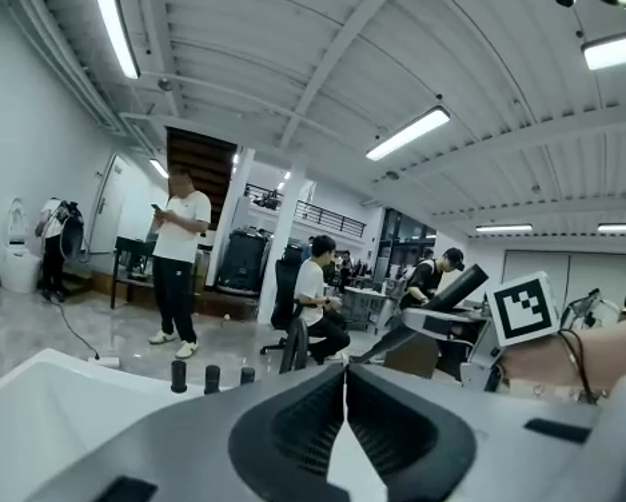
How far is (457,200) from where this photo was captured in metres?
3.393

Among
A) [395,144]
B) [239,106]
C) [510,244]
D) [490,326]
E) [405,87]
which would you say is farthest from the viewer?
[510,244]

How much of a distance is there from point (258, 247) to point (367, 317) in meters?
2.461

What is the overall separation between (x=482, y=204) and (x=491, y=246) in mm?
1208

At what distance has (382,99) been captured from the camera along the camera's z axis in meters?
1.857

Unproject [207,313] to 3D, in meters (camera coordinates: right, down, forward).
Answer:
(-1.583, 0.897, 2.802)

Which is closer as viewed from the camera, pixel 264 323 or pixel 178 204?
pixel 178 204

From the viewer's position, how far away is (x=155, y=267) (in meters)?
1.648

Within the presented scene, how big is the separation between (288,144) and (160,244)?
8.208ft

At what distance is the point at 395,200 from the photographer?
155.52 inches

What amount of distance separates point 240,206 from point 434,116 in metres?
4.045

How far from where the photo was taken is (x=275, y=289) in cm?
309.7

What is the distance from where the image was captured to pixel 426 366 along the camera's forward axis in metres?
1.159

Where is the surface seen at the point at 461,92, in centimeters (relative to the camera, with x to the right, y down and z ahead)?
(136.0, -157.7, 135.9)

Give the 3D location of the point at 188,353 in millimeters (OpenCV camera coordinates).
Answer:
(-1150, 899, 1590)

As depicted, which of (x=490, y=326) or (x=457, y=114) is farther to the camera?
(x=457, y=114)

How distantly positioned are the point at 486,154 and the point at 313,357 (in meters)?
3.091

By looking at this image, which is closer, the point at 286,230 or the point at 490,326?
the point at 490,326

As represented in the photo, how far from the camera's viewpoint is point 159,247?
160.4 centimetres

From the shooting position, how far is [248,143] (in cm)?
299.5

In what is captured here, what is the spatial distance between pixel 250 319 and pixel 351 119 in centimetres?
319.9

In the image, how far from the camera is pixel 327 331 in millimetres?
1857

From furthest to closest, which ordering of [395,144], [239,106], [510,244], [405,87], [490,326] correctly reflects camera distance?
[510,244]
[239,106]
[395,144]
[405,87]
[490,326]
